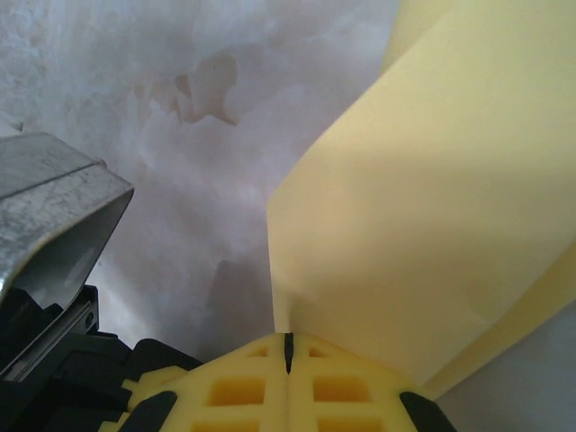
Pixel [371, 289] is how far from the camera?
7.8 centimeters
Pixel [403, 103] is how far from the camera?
7.0 centimeters
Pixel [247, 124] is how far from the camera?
12.6 centimeters
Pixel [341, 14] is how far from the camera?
10.1 centimeters
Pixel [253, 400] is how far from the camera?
7.2 centimeters
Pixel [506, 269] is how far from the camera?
6.4 centimeters
